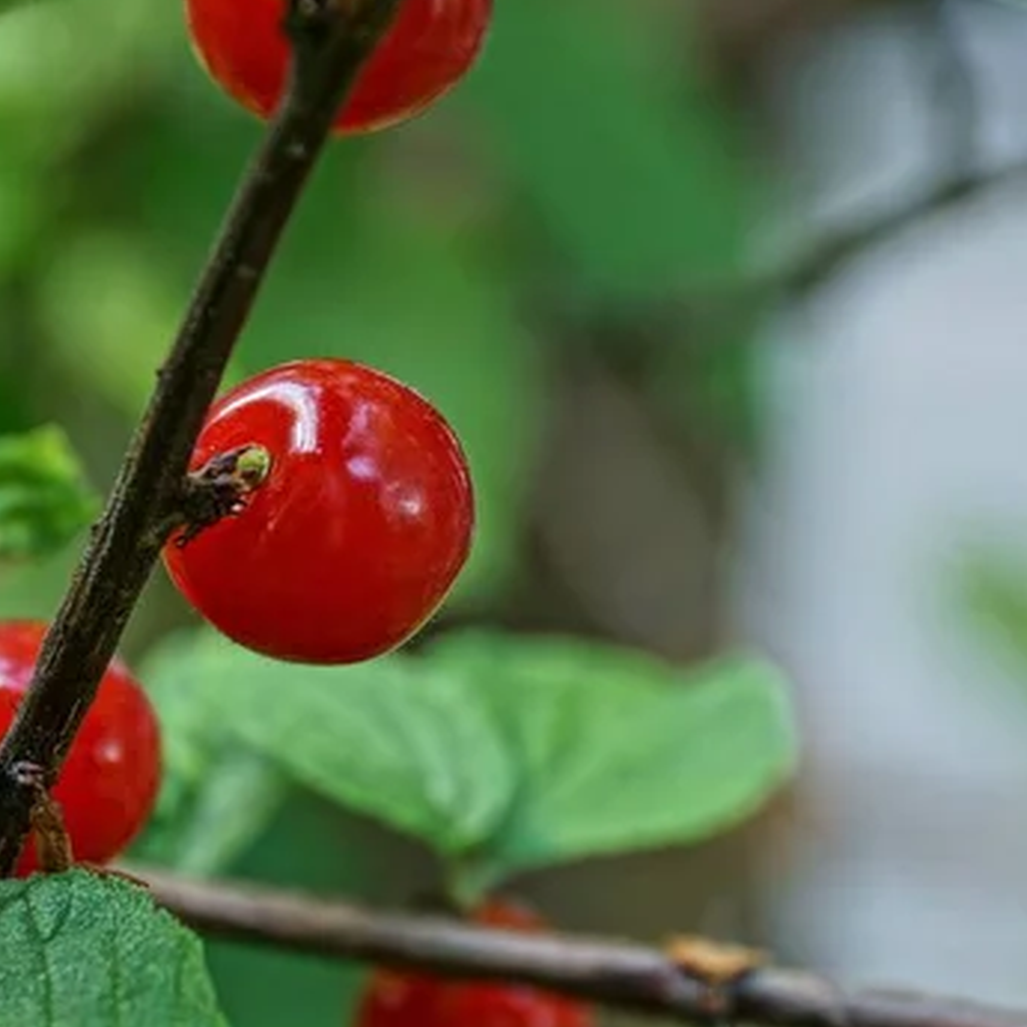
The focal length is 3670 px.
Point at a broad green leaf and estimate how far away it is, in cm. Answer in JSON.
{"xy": [617, 745], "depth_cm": 18.3}
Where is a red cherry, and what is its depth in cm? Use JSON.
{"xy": [331, 516], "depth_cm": 12.9}
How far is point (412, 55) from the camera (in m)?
0.132
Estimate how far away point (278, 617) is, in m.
0.130
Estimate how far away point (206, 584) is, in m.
0.130
